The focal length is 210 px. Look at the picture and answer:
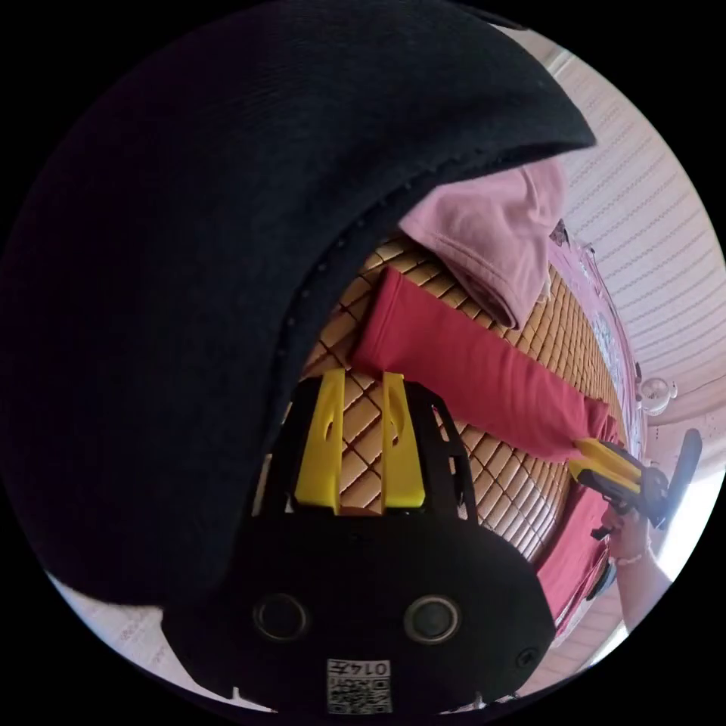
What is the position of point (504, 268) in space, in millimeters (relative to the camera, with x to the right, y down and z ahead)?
(204, -149, 251)

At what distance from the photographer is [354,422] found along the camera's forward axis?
0.731ft

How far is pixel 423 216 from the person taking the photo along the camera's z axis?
23.9 centimetres

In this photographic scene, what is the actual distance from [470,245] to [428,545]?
0.334m

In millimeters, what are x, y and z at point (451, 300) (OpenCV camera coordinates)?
(136, -109, 307)

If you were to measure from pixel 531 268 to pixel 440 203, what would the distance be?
0.190m

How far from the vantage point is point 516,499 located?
0.808 feet

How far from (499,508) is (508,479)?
0.045 metres

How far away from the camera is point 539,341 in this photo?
365mm

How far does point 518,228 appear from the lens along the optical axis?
0.248m

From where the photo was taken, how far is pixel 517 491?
0.249 metres

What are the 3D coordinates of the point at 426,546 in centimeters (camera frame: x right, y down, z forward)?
(1.6, 4.6, 4.3)

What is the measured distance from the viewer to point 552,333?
0.395 meters

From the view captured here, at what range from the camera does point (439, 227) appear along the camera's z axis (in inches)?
9.78

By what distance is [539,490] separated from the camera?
262mm

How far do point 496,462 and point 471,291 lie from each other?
26.6 cm

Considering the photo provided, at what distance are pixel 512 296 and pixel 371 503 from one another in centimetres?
34.5
